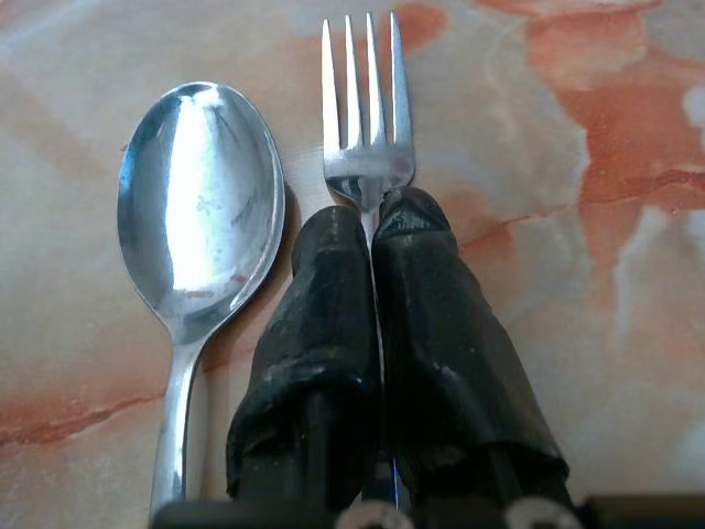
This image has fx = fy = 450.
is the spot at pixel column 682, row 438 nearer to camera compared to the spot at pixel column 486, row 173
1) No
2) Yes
2)

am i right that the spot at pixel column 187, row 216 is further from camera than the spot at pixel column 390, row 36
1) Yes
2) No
2)

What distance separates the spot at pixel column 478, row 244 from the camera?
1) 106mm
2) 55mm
1)

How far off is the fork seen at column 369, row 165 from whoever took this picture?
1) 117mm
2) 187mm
1)

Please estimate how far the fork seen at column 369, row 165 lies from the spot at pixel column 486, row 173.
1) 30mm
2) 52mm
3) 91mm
1)

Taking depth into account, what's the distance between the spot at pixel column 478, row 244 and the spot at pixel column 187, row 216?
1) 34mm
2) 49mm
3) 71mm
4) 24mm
3)

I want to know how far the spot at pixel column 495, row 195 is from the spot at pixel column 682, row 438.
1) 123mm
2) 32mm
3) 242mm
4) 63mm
4)

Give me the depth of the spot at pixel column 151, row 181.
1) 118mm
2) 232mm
1)

